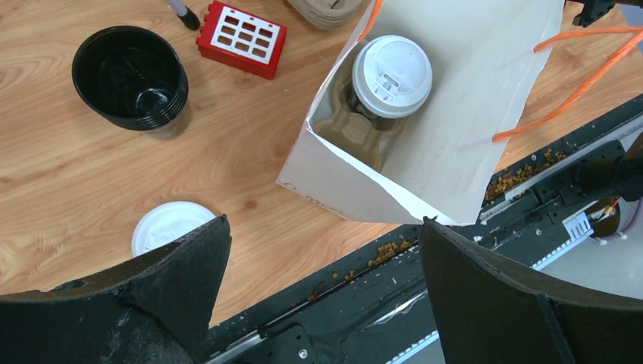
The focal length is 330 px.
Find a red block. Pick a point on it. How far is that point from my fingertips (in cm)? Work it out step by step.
Where the fingertips would meet: pixel (324, 223), depth ≈ 14.9 cm
Red block: pixel (242, 37), depth ≈ 40.8 cm
Forward = object depth - fingertip depth = 40.8 - 14.9 = 25.9 cm
Right of the fingertips ≈ -10.5 cm
Down from the fingertips ≈ -20.2 cm
Straight-line distance = √(forward² + right² + down²) = √(25.9² + (-10.5)² + (-20.2)²) = 34.5 cm
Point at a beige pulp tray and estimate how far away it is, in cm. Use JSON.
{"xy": [356, 136], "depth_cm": 40.7}
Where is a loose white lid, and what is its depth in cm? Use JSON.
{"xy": [171, 225], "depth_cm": 36.6}
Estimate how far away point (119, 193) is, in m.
0.387
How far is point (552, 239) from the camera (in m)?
0.509
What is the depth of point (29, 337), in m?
0.050
